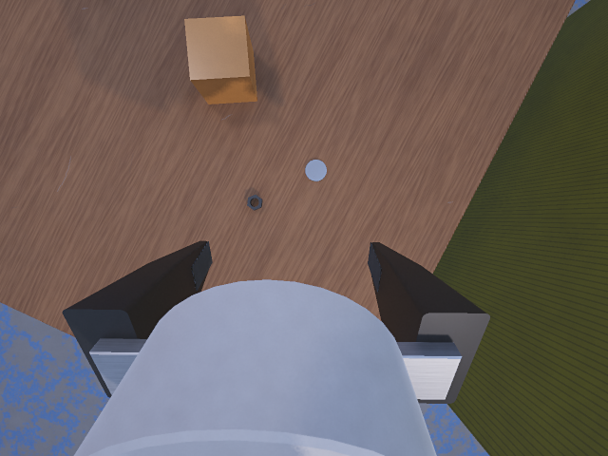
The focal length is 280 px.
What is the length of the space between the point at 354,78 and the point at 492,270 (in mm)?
605

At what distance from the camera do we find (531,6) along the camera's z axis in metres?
0.263

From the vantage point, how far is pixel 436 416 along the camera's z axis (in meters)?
1.204

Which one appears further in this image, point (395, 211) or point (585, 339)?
point (585, 339)

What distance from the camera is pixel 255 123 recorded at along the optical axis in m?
0.258

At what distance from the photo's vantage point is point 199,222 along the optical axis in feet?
0.852

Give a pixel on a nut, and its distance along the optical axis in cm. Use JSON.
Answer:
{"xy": [250, 200], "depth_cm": 25.4}

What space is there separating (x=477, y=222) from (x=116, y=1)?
875 mm

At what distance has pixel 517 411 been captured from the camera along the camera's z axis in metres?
0.454

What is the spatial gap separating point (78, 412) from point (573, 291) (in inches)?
66.32

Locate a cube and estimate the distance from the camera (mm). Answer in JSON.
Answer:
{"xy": [221, 59], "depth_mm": 211}

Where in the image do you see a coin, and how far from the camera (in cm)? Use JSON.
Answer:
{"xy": [315, 170], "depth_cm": 26.0}

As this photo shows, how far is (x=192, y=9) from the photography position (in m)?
0.252

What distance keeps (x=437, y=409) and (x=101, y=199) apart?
147.0 cm

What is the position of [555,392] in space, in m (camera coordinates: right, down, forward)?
(0.380, 0.249, 0.417)

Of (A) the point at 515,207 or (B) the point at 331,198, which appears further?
(A) the point at 515,207

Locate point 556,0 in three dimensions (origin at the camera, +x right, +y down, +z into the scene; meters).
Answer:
(0.241, -0.217, 0.264)

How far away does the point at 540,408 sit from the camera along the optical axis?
1.396ft

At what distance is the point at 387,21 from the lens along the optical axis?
0.849 feet

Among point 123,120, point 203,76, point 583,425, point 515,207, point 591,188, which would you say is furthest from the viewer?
point 515,207
